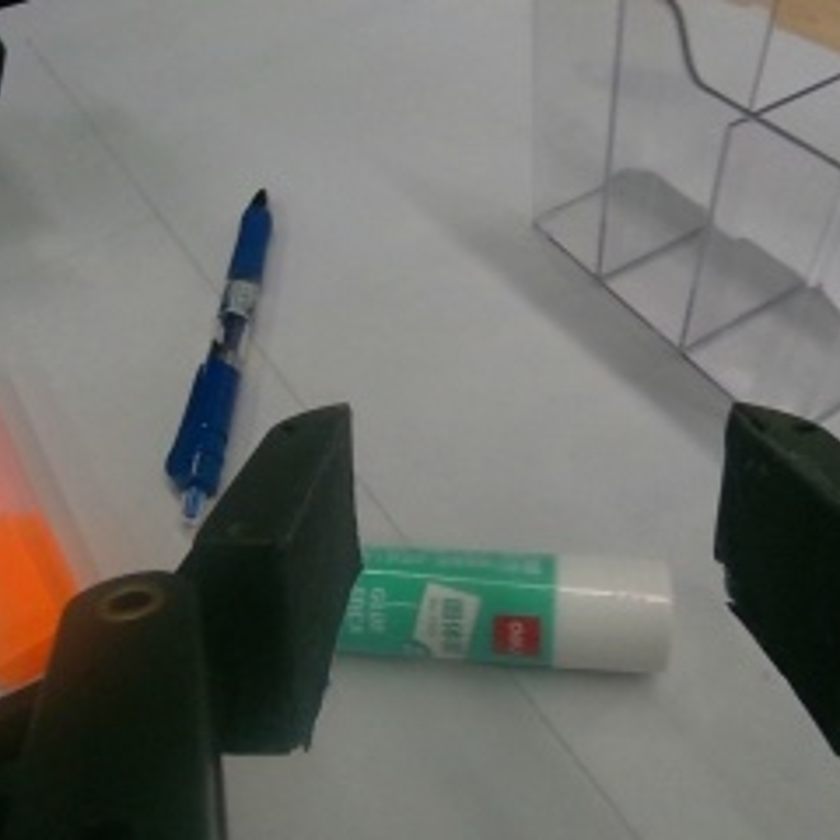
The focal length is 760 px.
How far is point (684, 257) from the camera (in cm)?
21.5
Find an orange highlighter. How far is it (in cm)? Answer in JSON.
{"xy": [15, 579], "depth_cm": 19.0}
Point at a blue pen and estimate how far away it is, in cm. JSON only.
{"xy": [197, 453], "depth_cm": 21.7}
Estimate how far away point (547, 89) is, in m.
0.239
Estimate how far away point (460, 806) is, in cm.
16.5
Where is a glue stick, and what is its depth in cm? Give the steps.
Position in the image: (547, 610)
Edge pixels: (503, 661), (508, 553)
Size in the image = sqrt((508 - 503)^2 + (661 - 553)^2) = 108 px
True size: about 2.4 cm
Distance from the camera = focal length * true size / size in the image = 760 * 2.4 / 108 = 16.9 cm
